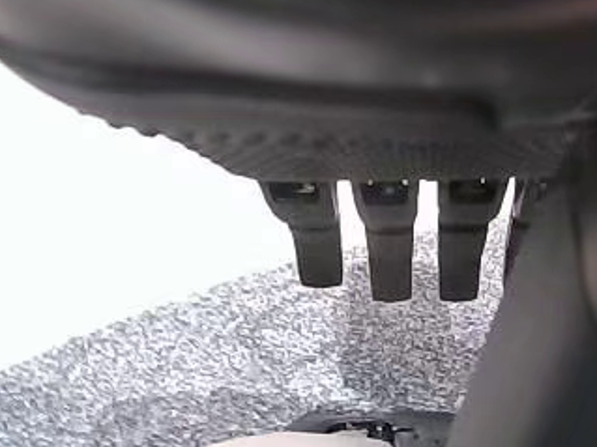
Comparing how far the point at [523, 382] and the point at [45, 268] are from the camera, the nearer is the point at [523, 382].
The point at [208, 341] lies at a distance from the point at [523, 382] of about forty-five centimetres.
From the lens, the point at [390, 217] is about sixteen centimetres away.
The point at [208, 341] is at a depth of forty-nine centimetres.
